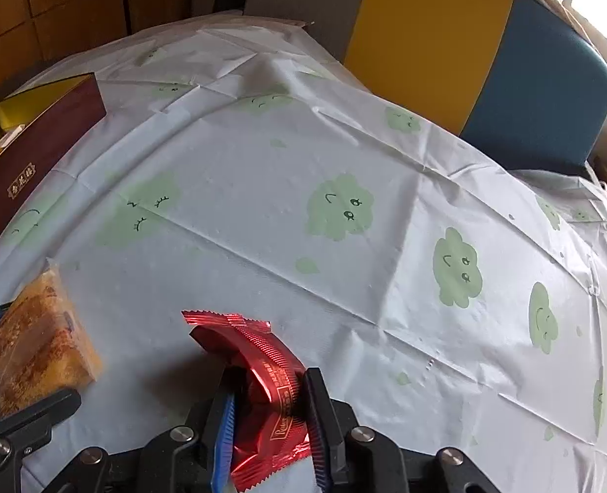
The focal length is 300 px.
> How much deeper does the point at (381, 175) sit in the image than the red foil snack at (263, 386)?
14.5 centimeters
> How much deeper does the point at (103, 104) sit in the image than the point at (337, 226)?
5.1 centimeters
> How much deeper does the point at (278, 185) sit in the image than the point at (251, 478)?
12.5 centimeters
